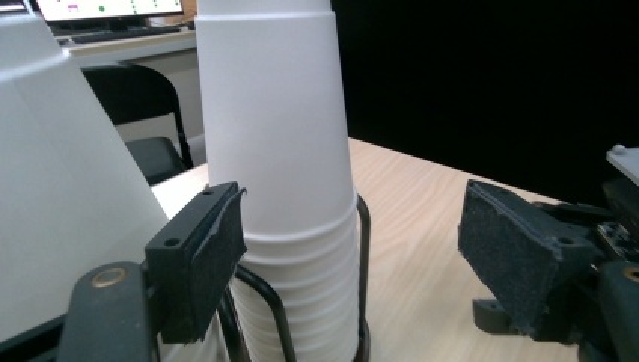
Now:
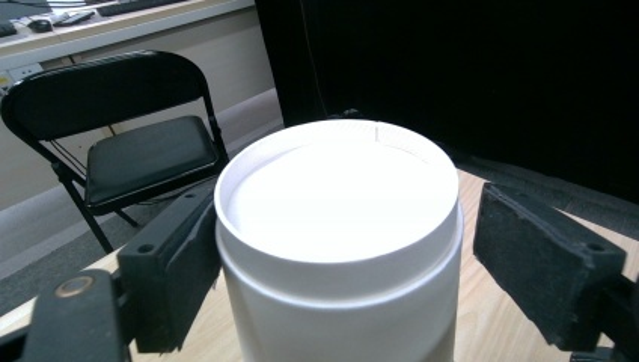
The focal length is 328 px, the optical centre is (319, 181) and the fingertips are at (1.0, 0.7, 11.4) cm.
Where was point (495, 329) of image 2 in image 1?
[419, 255]
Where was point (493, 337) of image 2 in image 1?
[419, 257]
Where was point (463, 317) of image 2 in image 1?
[396, 246]
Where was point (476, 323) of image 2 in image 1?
[406, 249]
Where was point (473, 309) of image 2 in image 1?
[405, 241]
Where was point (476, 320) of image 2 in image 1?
[407, 247]
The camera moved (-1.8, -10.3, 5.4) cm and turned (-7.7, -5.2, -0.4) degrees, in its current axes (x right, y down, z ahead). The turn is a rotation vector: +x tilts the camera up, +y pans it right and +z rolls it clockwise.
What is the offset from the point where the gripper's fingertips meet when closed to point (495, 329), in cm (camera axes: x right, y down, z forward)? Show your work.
In image 1: (419, 255)
Lens distortion: small
Without the rotation = (419, 255) rotated by (7.7, 5.2, 0.4) degrees = (450, 212)
Parallax in y = 212 - 329 = -117 px
Pixels from centre = 212 - 181 = 31 px
Depth = (focal length * move down - pixels from centre * move ahead) / parallax = (328 * (-10.3) - 31 * 5.4) / (-117) = (-3378.4 - 167.4) / (-117) = -3545.8 / (-117) = 30.3 cm
Right of the camera ≈ 16.4 cm
Down from the camera ≈ 13.8 cm
From the fingertips = (right, down, depth) - fingertips = (16.4, 13.8, 30.3) - (1.0, 0.7, 11.4) = (15.4, 13.1, 18.9) cm
Is that point where the fingertips would close? no
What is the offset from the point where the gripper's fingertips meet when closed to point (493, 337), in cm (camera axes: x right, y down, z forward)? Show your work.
In image 1: (419, 257)
Lens distortion: small
Without the rotation = (419, 257) rotated by (7.7, 5.2, 0.4) degrees = (450, 214)
Parallax in y = 214 - 337 = -123 px
Pixels from centre = 214 - 181 = 33 px
Depth = (focal length * move down - pixels from centre * move ahead) / parallax = (328 * (-10.3) - 33 * 5.4) / (-123) = (-3378.4 - 178.2) / (-123) = -3556.6 / (-123) = 28.9 cm
Right of the camera ≈ 15.5 cm
Down from the camera ≈ 13.9 cm
From the fingertips = (right, down, depth) - fingertips = (15.5, 13.9, 28.9) - (1.0, 0.7, 11.4) = (14.5, 13.2, 17.5) cm
Is that point where the fingertips would close? no
